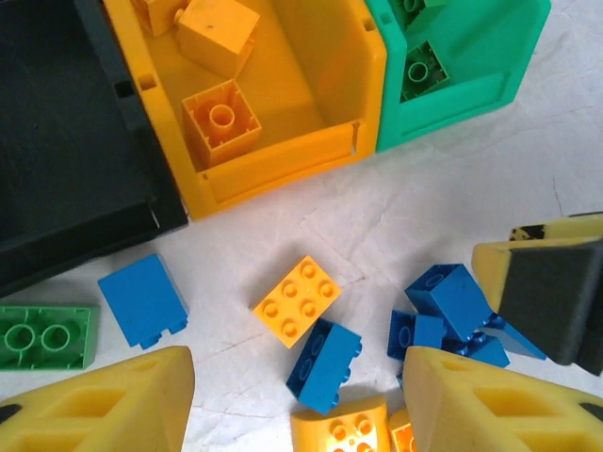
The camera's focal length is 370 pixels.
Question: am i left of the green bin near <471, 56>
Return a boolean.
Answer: True

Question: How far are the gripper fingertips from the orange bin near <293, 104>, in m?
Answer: Approx. 0.201 m

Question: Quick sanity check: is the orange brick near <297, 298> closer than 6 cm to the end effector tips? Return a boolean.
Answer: False

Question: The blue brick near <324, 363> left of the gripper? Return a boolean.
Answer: False

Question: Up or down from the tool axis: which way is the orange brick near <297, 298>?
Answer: Down

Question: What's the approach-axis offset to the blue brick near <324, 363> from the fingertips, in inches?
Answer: Approx. 3.4 in

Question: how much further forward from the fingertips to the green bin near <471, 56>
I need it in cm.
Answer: Approx. 23.1 cm

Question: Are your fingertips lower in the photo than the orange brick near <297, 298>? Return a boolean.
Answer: True

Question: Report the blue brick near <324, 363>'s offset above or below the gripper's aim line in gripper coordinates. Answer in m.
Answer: Down by 0.088 m

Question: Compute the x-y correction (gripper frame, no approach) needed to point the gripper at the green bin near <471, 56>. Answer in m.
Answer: Right by 0.130 m, up by 0.067 m

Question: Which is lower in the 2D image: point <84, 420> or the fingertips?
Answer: Point <84, 420>

